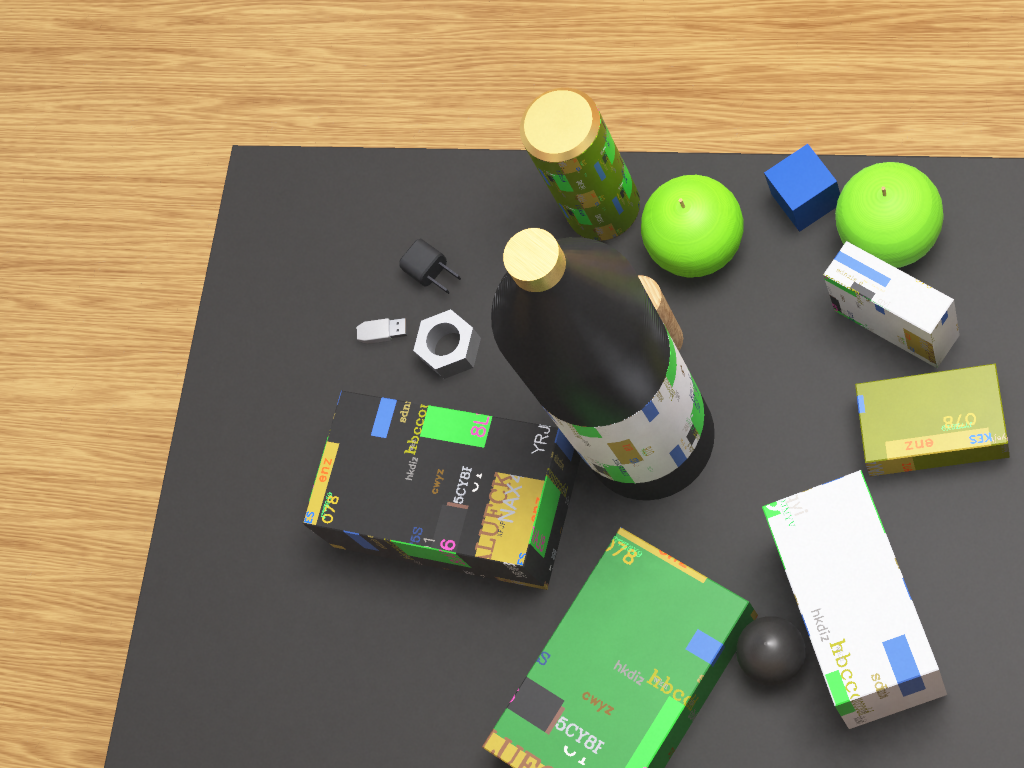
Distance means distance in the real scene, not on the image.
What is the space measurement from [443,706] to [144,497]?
959 mm

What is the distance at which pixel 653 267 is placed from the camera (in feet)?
4.434

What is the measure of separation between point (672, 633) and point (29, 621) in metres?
1.132

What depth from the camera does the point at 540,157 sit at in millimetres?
1253

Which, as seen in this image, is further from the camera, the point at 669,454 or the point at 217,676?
the point at 217,676

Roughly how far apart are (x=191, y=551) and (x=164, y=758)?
0.144 metres

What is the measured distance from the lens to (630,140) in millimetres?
2159

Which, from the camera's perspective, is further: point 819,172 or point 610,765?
point 819,172

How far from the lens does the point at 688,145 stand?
2138mm

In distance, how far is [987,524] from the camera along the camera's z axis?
1.231 metres

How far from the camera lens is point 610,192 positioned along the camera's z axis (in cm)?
130.8

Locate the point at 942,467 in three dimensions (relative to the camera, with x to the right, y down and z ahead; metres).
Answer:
(0.274, 0.053, 1.251)

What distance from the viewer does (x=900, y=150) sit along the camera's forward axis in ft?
6.791

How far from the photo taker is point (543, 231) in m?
1.031

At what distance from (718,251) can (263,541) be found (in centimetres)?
37.1

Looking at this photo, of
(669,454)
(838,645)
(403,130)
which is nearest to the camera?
(838,645)

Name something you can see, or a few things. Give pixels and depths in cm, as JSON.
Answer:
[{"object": "box", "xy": [444, 488], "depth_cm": 127.0}]

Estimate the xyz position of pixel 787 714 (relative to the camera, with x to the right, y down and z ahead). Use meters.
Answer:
(0.172, 0.206, 1.225)
